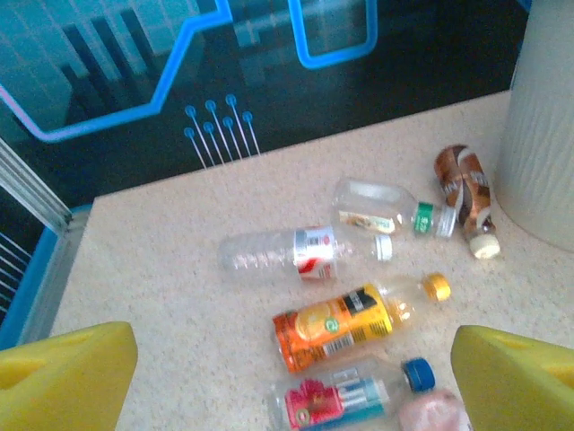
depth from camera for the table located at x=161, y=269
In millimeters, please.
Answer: Looks like 545 millimeters.
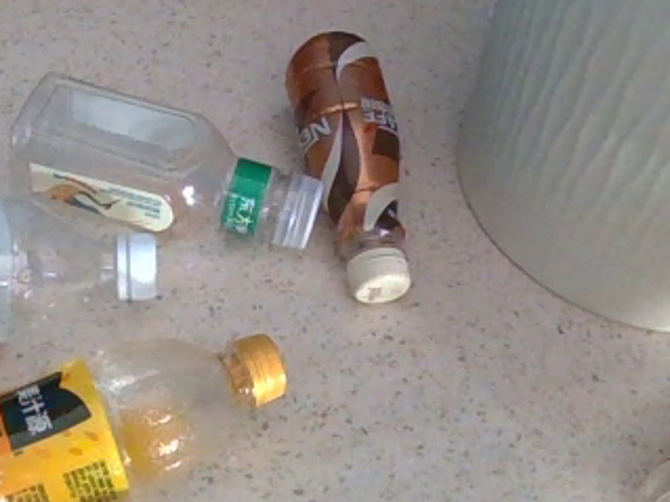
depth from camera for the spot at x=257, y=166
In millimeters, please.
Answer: Looks like 434 millimeters.
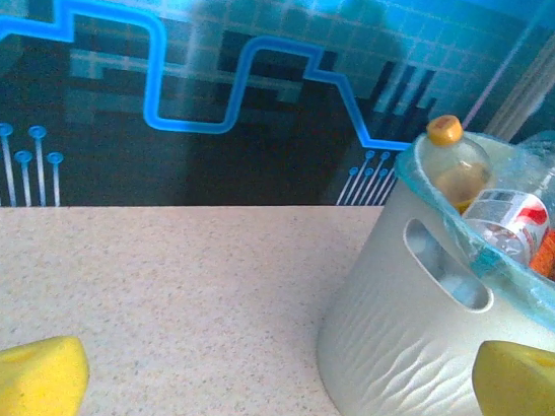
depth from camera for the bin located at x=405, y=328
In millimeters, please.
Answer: Looks like 350 millimeters.
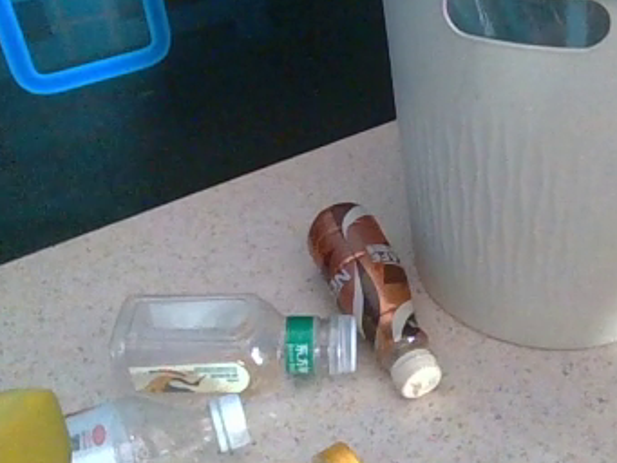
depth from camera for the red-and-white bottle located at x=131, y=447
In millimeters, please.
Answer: Looks like 425 millimeters.
